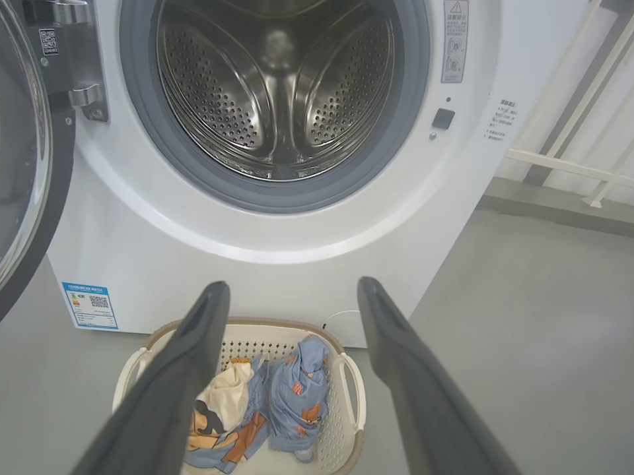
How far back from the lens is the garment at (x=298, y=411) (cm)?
The garment at (x=298, y=411) sits about 43.5 cm away.

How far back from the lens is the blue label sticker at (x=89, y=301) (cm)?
The blue label sticker at (x=89, y=301) sits about 49.8 cm away.

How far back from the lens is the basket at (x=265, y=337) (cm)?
The basket at (x=265, y=337) sits about 50.2 cm away.

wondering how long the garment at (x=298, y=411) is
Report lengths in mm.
144 mm or so.

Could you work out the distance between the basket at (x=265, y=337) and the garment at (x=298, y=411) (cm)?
approx 11.5 cm

